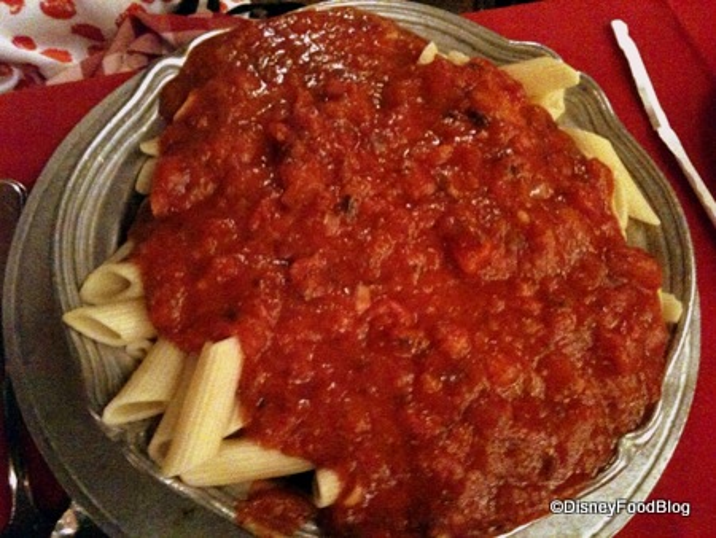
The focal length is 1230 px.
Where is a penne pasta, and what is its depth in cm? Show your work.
Location: (206, 406)
Opposite edges: (180, 473), (233, 338)
Span in pixels = sqrt((233 - 180)^2 + (473 - 338)^2) = 145 px
Real span: about 5.0 cm
Distance = focal length * real span / span in pixels = 1230 * 5.0 / 145 = 42.4 cm
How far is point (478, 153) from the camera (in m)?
0.470
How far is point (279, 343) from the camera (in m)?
0.433
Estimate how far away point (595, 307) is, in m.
0.463
